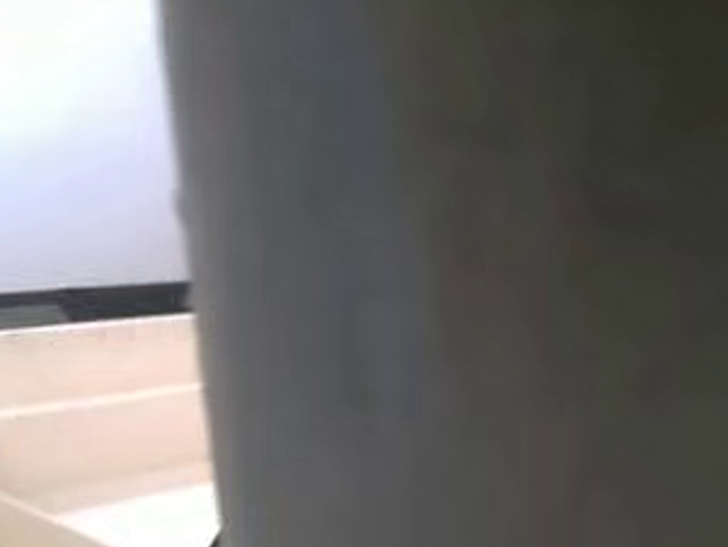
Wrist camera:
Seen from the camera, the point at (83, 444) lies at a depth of 0.322 meters.
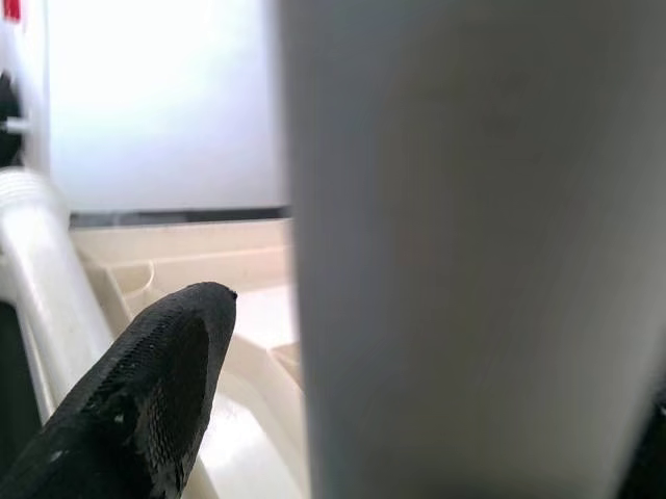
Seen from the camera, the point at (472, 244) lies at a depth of 0.059 meters.
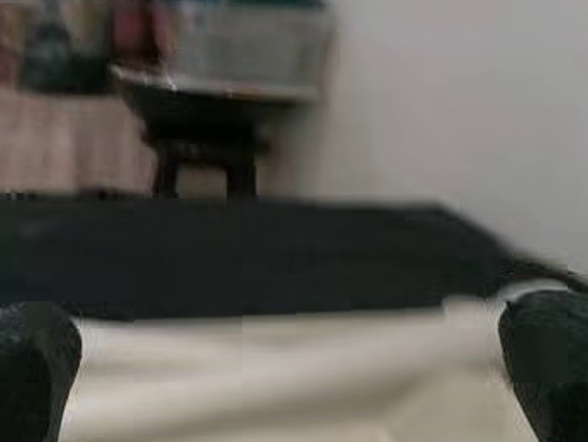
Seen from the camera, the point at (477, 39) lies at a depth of 0.927 meters.
